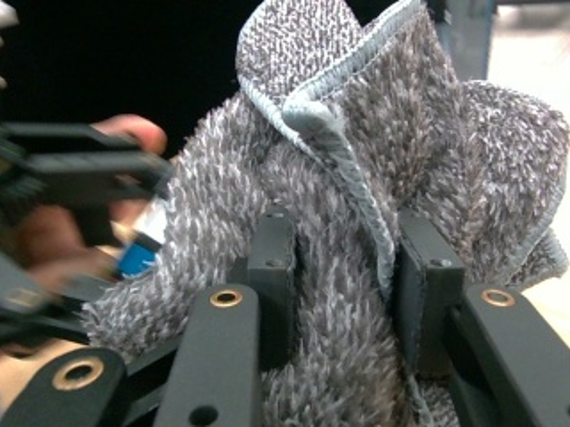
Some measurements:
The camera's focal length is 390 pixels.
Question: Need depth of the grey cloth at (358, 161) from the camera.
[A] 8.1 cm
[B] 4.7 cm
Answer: A

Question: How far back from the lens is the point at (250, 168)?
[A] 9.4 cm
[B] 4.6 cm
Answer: A

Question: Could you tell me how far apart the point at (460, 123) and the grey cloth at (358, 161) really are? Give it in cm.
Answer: 3.0 cm

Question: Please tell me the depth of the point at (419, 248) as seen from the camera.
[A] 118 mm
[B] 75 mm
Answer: B

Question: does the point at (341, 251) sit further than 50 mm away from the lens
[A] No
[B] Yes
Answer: B

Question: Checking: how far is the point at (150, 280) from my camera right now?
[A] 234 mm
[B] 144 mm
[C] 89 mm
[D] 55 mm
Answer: C

